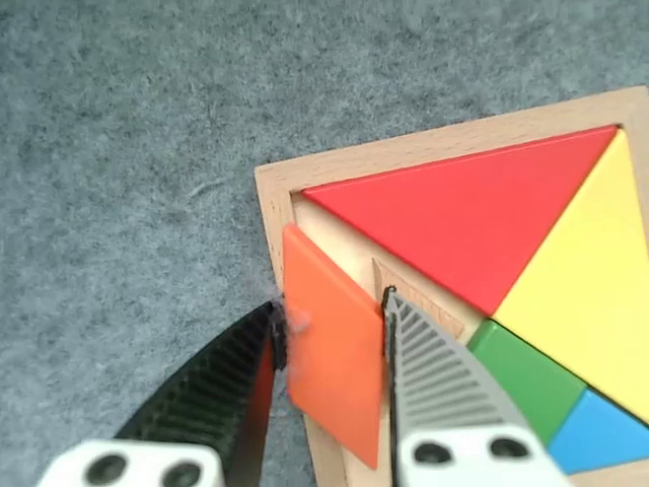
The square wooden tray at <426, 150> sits 0.14 meters from the camera.
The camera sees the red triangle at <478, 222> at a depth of 0.14 meters.
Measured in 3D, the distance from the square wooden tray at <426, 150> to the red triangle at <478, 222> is 0.03 meters.
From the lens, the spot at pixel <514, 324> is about 0.14 meters away.
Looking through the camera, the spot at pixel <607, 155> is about 0.14 meters away.
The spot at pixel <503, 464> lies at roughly 0.07 meters from the camera.
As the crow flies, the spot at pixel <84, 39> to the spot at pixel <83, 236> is 0.06 meters.
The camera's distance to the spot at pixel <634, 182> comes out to 0.14 meters.
